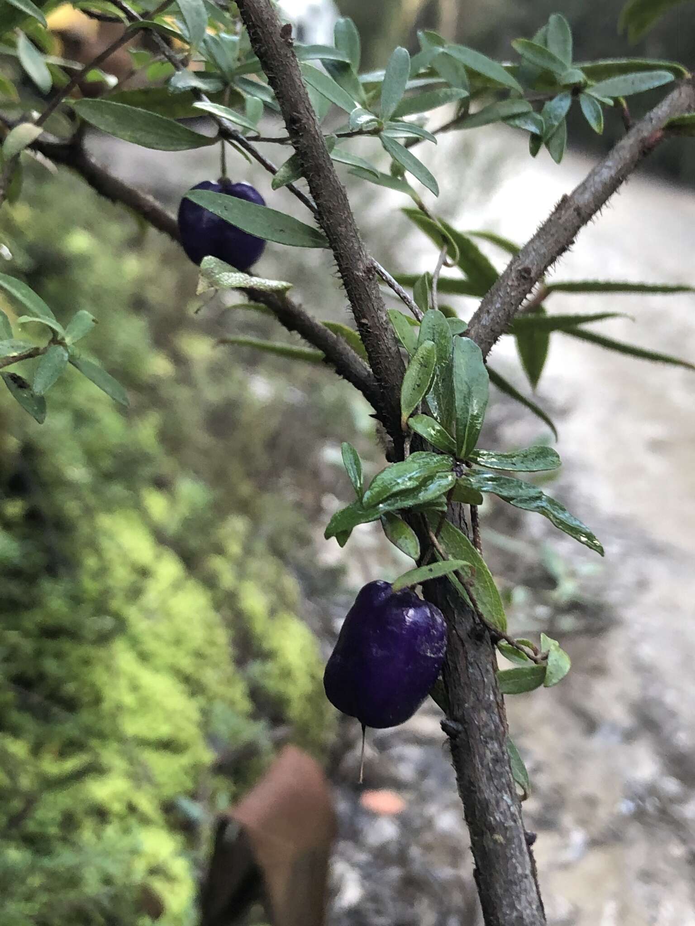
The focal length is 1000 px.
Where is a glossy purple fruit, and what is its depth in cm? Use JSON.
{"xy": [384, 656], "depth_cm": 14.9}
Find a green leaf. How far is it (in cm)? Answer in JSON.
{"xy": [141, 127], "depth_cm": 17.5}
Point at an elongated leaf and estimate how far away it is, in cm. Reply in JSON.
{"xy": [259, 219], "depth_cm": 16.4}
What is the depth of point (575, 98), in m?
0.202
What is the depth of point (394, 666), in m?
0.149
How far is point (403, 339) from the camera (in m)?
0.158
